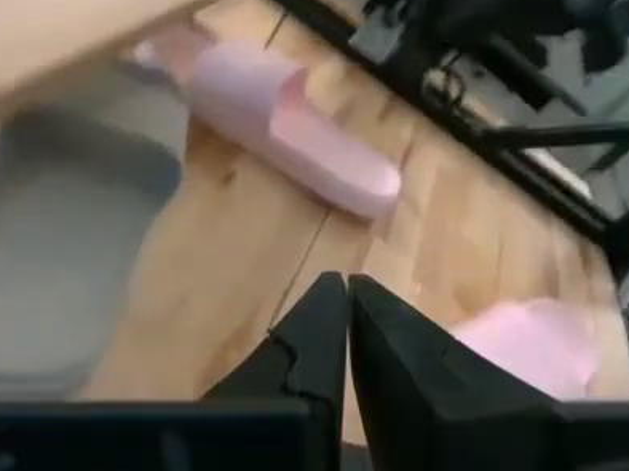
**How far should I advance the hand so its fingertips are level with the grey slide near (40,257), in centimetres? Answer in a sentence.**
The approach-axis offset between the TCP and the grey slide near (40,257) is 15.3 centimetres.

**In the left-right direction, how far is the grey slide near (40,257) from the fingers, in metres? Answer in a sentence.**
For the fingers to line up with the grey slide near (40,257), the hand should shift 0.150 metres left.

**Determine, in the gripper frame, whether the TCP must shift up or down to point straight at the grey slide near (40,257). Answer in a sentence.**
In the tool frame, pointing straight at the grey slide near (40,257) requires the gripper to move down.

